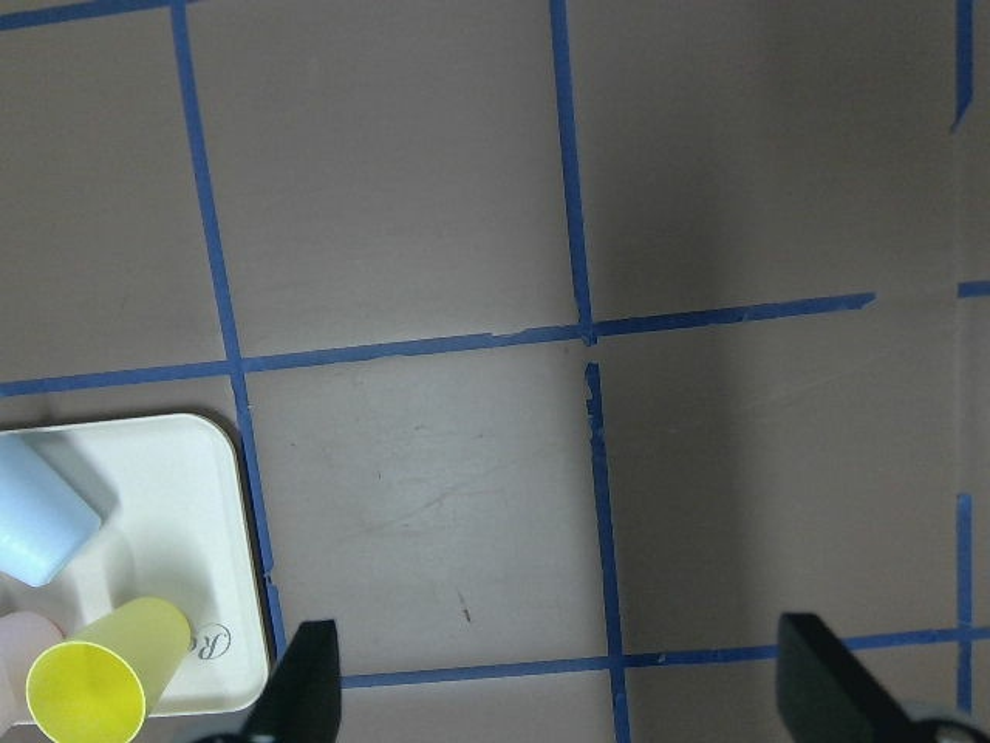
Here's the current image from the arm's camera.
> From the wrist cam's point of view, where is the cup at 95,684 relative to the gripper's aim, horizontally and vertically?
270 mm to the left / 171 mm down
